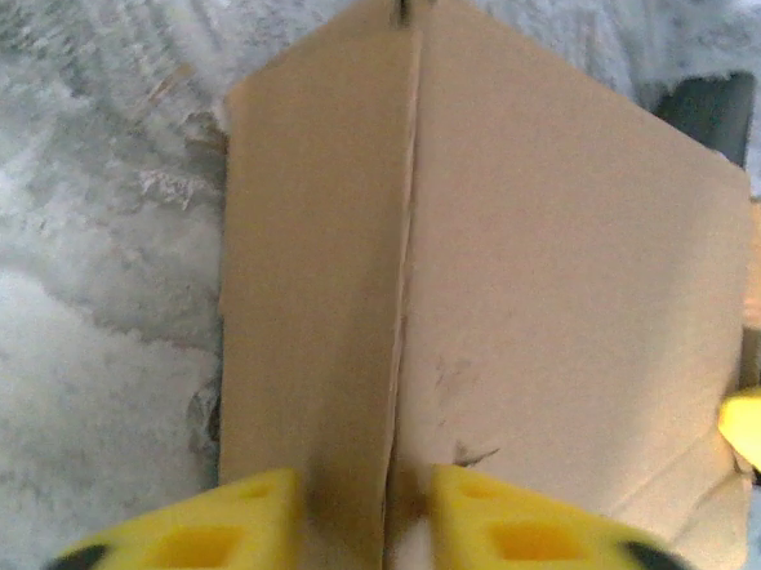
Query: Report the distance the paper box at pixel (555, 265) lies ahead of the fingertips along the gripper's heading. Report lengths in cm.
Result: 4.2
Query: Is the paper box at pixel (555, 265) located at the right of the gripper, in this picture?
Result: Yes
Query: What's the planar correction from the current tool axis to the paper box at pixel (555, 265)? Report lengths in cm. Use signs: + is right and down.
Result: 4.5, -2.9
